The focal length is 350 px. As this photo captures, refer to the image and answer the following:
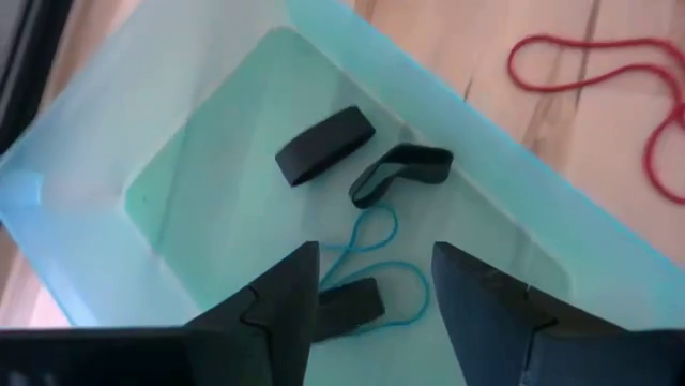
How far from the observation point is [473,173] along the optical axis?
0.606 ft

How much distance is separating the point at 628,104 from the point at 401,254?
138 millimetres

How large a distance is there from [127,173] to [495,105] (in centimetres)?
23.4

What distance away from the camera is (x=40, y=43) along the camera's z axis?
0.255 metres

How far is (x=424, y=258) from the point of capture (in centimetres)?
18.5

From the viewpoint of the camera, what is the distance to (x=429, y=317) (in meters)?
0.181

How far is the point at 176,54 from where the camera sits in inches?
7.81

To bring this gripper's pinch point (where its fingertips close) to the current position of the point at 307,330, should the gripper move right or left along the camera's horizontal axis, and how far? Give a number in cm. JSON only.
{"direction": "left", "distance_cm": 2.0}

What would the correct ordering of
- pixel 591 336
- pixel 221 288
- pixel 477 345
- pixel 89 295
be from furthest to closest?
pixel 221 288 → pixel 89 295 → pixel 477 345 → pixel 591 336

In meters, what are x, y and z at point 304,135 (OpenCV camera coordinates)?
(-0.022, -0.033, 0.187)

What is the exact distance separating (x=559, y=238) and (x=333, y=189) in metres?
0.120

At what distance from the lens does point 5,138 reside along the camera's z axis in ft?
0.820

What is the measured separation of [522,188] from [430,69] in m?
0.083

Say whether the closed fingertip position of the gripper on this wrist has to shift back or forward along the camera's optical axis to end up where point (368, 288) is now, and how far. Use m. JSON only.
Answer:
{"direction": "forward", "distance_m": 0.071}

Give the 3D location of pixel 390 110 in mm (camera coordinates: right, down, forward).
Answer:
(26, -49, 199)

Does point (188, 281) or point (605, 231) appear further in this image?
point (188, 281)

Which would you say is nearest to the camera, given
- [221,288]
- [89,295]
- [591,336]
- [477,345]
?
[591,336]

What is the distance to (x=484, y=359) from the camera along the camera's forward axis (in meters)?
0.075

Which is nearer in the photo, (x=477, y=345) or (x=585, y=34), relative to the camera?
(x=477, y=345)

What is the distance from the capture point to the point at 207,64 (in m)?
0.221

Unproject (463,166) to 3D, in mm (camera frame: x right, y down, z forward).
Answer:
(64, -16, 186)

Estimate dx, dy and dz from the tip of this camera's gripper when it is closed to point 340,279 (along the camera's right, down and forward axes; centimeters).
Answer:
(-1.3, 2.7, 8.3)

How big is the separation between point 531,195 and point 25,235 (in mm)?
253

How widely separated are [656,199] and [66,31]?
39.9cm

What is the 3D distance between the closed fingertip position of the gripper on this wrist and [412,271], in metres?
0.083

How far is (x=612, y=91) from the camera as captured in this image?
17.5 cm

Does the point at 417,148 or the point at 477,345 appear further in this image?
the point at 417,148
